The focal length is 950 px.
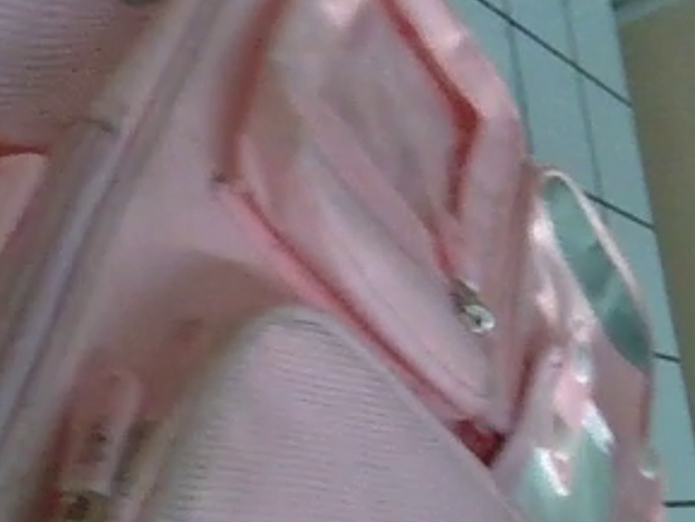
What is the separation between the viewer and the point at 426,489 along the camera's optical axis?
0.814ft

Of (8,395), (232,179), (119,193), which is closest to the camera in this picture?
(8,395)

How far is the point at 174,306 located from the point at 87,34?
97 millimetres

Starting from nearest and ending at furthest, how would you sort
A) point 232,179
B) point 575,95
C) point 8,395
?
point 8,395 → point 232,179 → point 575,95

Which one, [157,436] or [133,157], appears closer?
[157,436]

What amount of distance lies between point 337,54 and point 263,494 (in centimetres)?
14.5

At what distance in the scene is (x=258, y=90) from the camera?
250mm

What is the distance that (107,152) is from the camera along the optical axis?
0.202m

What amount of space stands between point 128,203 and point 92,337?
31 mm

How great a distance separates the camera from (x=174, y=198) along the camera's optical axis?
0.212 metres

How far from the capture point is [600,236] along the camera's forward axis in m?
0.404

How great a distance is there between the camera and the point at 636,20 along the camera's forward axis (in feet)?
2.781

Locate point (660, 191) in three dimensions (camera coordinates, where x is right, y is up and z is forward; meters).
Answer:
(0.243, 0.054, 0.809)

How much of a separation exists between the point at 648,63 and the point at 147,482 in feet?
2.439

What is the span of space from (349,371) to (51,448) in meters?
0.078

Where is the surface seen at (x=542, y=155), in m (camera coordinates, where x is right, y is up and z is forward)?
(0.117, 0.064, 0.618)

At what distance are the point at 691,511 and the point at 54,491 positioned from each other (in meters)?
0.586

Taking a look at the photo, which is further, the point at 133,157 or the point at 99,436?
the point at 133,157

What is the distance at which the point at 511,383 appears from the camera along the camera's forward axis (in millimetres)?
306

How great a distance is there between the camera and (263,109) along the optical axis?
0.246m

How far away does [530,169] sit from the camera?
369mm

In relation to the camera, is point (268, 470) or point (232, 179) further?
point (232, 179)

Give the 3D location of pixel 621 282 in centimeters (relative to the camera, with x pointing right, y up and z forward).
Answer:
(11.0, -0.9, 41.3)
